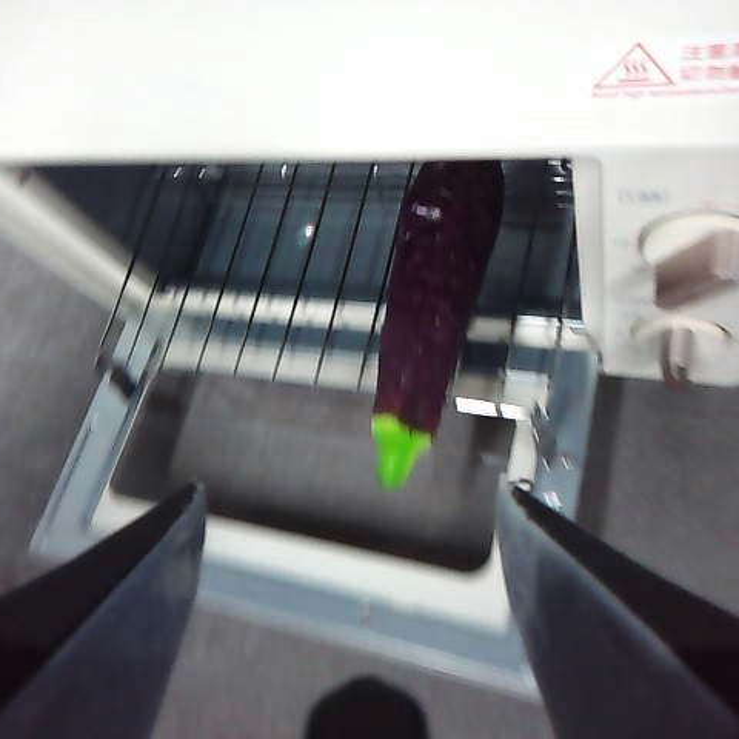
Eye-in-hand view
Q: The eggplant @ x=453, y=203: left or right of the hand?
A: right
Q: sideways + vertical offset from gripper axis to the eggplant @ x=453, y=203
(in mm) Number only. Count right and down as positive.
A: 43, -29
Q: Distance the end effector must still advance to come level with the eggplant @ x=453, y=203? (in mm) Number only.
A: 196
